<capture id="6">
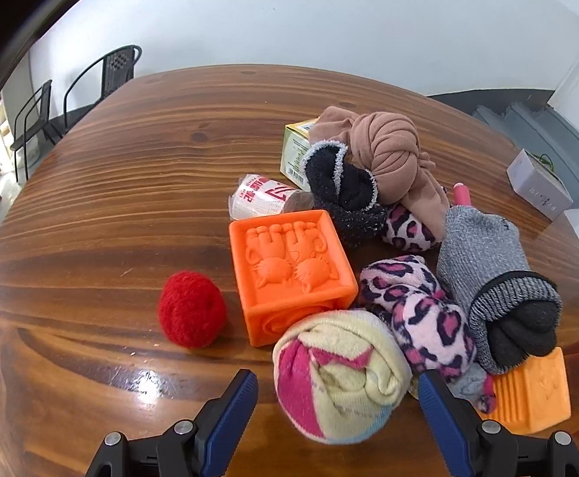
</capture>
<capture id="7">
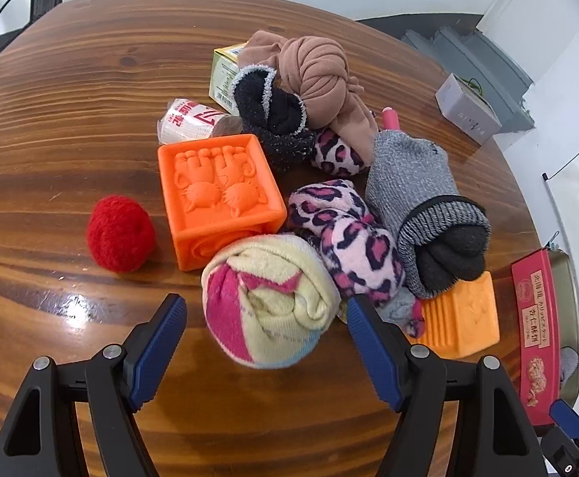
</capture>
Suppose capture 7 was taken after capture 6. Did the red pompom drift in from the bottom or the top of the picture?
the bottom
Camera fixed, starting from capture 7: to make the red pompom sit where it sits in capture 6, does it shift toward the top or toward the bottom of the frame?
toward the bottom
